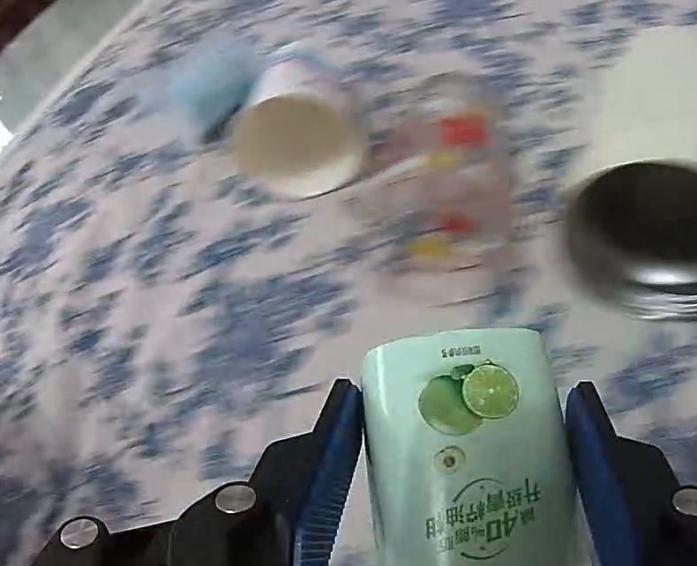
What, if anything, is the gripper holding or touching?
A light green package picturing limes

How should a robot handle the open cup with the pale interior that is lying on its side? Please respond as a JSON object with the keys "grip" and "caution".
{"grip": "Close the fingers gently around the outer wall of the cup.", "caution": "Avoid squeezing hard, as the wall may be thin and could be crushed."}

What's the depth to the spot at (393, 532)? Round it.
10 cm

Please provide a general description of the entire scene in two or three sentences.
Several containers are spread over a surface covered in a pale, blue-patterned material, and much of the view is blurred. An open cup, a clear item with red and yellow markings, and a pale container with a dark, metallic-rimmed opening are visible towards the top. A light green item with printed text is in the foreground, at the bottom of the view.

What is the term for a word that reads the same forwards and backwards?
A palindrome

